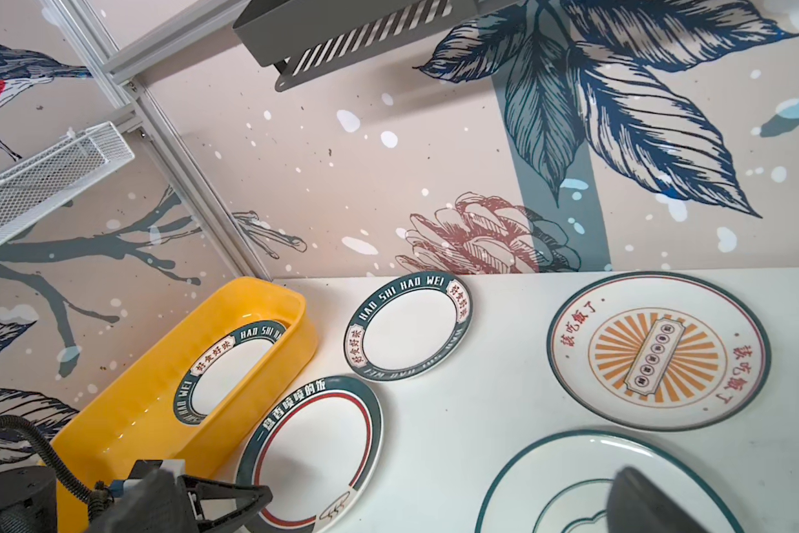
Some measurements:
1. how much do we shift the wrist sideways to center the fingers on the white sunburst plate at (657, 347)
Answer in cm.
right by 25cm
2. How far to go forward till I'm level with the white sunburst plate at (657, 347)? Answer in cm.
26cm
